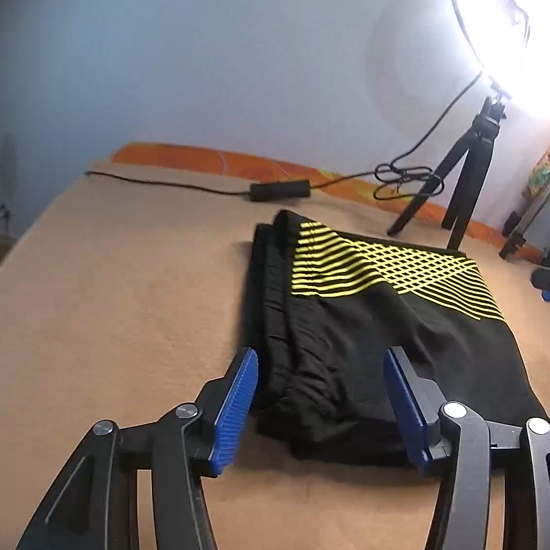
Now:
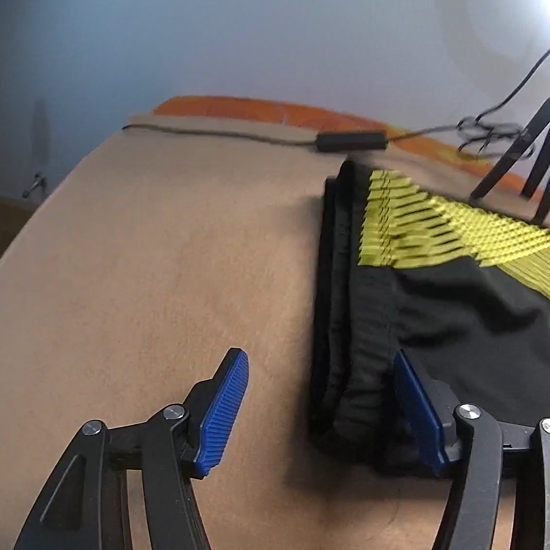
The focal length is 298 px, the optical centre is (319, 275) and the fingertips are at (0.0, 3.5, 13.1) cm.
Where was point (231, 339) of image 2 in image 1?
[180, 362]
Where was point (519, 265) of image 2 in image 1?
[434, 289]
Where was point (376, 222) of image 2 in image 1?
[304, 262]
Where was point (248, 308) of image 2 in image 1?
[193, 336]
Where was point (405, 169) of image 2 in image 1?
[328, 213]
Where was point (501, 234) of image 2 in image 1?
[415, 265]
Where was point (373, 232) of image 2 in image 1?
[301, 269]
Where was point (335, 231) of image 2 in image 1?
[267, 271]
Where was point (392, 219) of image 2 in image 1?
[317, 258]
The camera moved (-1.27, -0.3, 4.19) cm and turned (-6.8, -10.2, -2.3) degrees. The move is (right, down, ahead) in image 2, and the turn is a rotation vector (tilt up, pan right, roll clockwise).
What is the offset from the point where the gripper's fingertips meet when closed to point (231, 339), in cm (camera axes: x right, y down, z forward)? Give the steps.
Match in image 1: (180, 362)
Lens distortion: too large to triangulate
Estimated depth ~ 15.0 cm
Right of the camera ~ -4.6 cm
Down from the camera ~ 3.4 cm
From the fingertips = (right, down, depth) - fingertips = (-4.6, 3.4, 15.0) - (0.0, 3.5, 13.1) = (-4.6, -0.1, 1.9) cm
Would the fingertips close on that exact spot? no
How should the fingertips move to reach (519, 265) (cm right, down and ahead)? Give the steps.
Match in image 1: (434, 289)
Lens distortion: too large to triangulate
Estimated depth ~ 21.7 cm
Right of the camera ~ 17.4 cm
Down from the camera ~ -0.9 cm
From the fingertips = (right, down, depth) - fingertips = (17.4, -0.9, 21.7) - (0.0, 3.5, 13.1) = (17.4, -4.4, 8.6) cm
Would the fingertips close on that exact spot? no
